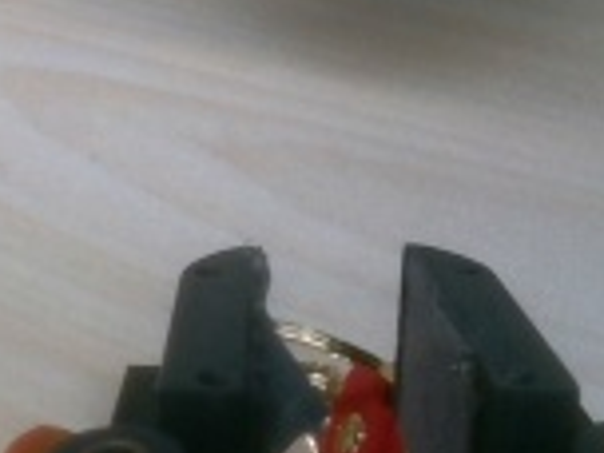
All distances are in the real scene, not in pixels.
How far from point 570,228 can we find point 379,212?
0.034 metres

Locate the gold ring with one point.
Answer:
(319, 359)

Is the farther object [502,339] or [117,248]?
[117,248]

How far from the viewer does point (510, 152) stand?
0.535ft

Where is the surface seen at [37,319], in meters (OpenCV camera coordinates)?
(-0.052, 0.019, 0.168)

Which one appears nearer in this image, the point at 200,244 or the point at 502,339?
the point at 502,339

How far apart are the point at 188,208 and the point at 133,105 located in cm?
2.6

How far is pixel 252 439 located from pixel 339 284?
0.086 meters

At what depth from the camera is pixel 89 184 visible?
0.571 ft

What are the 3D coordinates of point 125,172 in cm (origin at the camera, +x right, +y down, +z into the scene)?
(-3.6, -1.1, 17.4)

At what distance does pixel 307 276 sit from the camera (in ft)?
0.532

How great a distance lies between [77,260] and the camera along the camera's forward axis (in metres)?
0.170

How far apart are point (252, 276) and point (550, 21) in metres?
0.097

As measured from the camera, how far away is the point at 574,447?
7.1 cm

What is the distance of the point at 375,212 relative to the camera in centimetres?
16.4

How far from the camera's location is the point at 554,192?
160 mm

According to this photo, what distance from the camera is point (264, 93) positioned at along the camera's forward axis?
174 millimetres

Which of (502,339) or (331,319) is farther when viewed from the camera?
(331,319)
